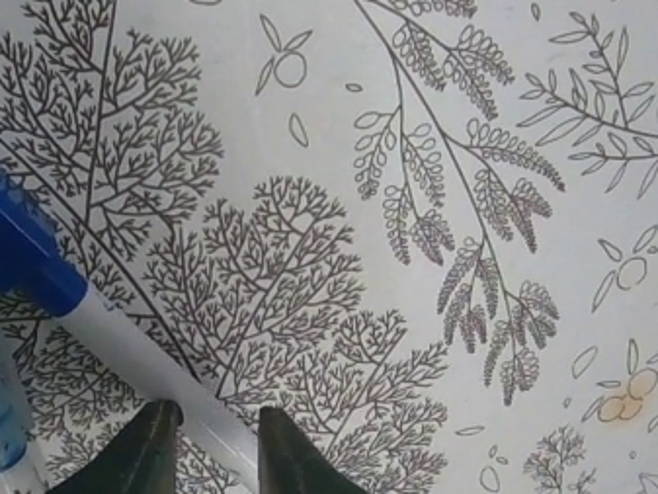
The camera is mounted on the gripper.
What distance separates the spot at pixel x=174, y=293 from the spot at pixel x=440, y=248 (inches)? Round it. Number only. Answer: 2
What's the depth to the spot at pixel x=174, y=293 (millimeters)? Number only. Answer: 143
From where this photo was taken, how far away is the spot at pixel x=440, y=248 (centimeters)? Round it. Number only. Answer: 16
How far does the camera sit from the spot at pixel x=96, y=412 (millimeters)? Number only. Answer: 148
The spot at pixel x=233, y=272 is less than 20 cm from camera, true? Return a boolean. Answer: true
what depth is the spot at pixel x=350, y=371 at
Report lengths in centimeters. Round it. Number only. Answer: 17
